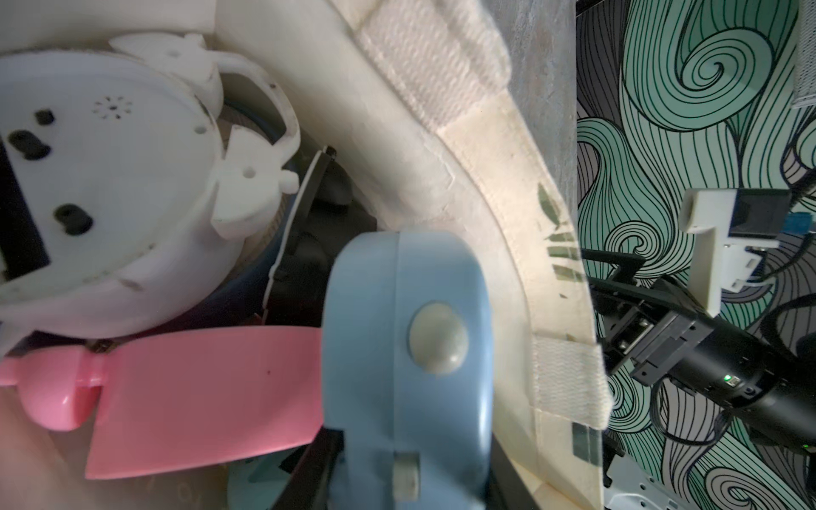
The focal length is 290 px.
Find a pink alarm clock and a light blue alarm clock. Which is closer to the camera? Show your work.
Pink alarm clock: at (198, 380), depth ≈ 9.7 cm
Light blue alarm clock: at (407, 353), depth ≈ 7.1 cm
Comparison: 7.1 < 9.7
Closer: light blue alarm clock
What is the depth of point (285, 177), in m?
0.107
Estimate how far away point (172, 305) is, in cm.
9.9
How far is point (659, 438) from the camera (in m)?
0.620
